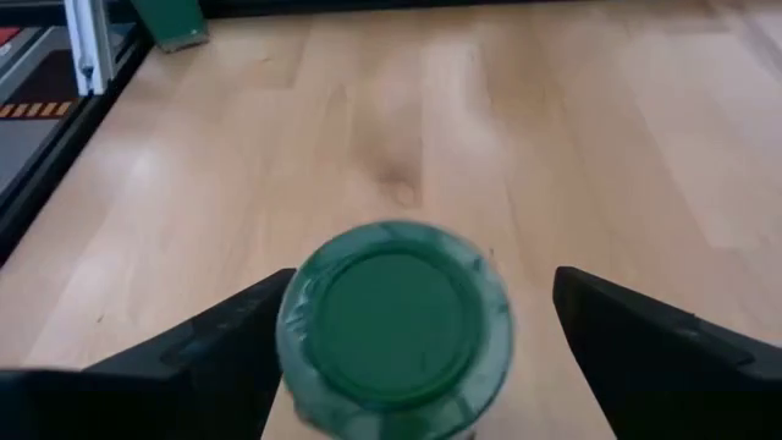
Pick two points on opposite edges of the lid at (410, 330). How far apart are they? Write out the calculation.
Real span ≈ 4.4 cm
Edges: (276, 330), (512, 330)
Span in the image = 512 - 276 = 236 px
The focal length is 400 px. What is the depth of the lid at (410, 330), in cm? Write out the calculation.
Depth = focal length · real span / span in the image = 400 · 4.4 / 236 = 7.5 cm
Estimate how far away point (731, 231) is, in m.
0.20
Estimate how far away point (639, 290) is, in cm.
18.3
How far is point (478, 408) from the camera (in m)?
0.07
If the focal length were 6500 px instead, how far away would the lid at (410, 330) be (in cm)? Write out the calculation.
Depth = focal length · real span / span in the image = 6500 · 4.4 / 236 = 121.2 cm
